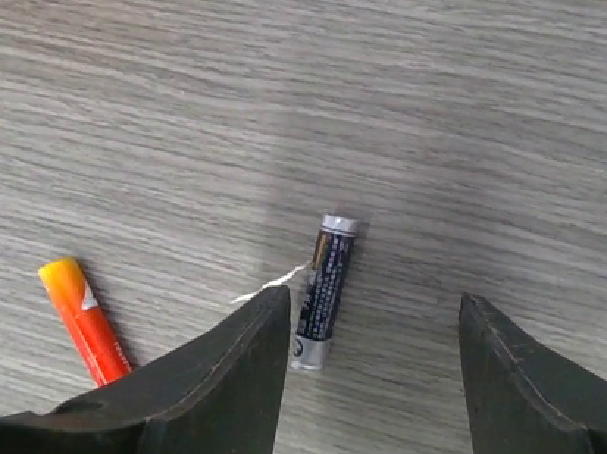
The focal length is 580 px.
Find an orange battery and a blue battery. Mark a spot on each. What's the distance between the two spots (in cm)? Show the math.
Orange battery: pixel (65, 282), depth ≈ 16.0 cm
Blue battery: pixel (337, 234), depth ≈ 15.1 cm
Offset across the image ≈ 7.8 cm
Depth offset = 16.0 − 15.1 = 0.9 cm
Straight-line distance = √(offset across the image² + depth offset²) = √(7.8² + 0.9²) = 7.9 cm
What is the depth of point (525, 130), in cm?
14.7
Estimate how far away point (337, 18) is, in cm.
15.3
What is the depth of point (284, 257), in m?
0.158
